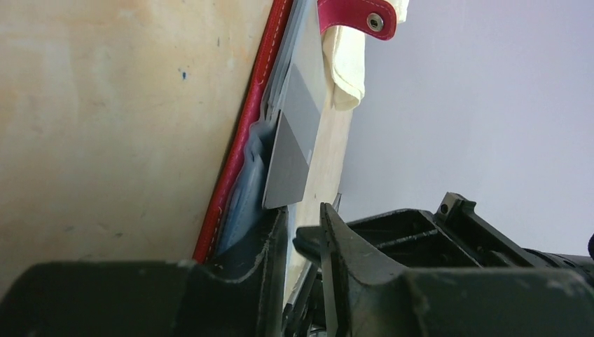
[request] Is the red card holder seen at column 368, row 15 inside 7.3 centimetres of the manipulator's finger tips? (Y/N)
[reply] N
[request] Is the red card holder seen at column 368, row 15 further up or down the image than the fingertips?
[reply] up
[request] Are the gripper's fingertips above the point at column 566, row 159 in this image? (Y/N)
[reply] N
